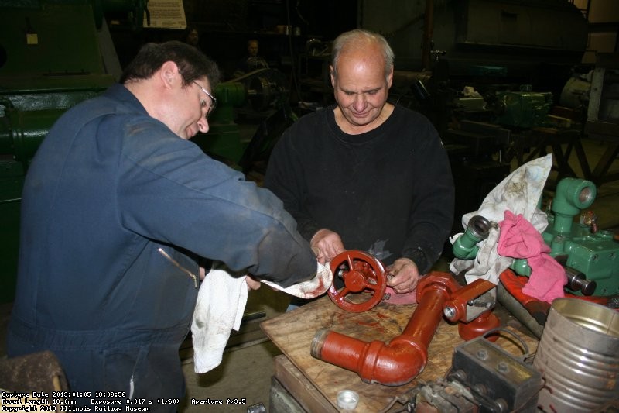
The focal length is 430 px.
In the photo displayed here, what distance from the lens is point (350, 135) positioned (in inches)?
60.7

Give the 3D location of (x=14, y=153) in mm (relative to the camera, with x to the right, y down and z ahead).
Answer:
(-1501, -272, 2172)

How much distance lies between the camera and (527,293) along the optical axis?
47.9 inches

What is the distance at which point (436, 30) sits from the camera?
657 cm

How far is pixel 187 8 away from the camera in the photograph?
19.5 feet

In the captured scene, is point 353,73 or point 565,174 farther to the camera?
point 565,174

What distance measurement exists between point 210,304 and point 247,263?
0.40 m

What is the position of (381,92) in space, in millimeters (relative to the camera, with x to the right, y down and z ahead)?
(243, -386, 1448)

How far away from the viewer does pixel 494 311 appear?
1306 mm

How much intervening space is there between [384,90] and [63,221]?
105cm

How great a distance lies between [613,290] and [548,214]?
0.31 meters

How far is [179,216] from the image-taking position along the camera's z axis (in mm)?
798

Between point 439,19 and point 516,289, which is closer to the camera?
point 516,289

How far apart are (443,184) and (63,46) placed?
250cm

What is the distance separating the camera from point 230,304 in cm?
119

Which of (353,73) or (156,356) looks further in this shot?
(353,73)

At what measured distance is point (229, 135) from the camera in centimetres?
320

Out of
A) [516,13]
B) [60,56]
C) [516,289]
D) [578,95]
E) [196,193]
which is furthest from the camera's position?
[516,13]

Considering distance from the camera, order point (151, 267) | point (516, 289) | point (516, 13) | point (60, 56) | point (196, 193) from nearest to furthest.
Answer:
point (196, 193)
point (151, 267)
point (516, 289)
point (60, 56)
point (516, 13)

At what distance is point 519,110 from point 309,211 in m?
3.60

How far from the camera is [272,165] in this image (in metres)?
1.65

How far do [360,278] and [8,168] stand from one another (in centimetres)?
208

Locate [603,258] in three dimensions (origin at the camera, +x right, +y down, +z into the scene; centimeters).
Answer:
(91, 16, 132)
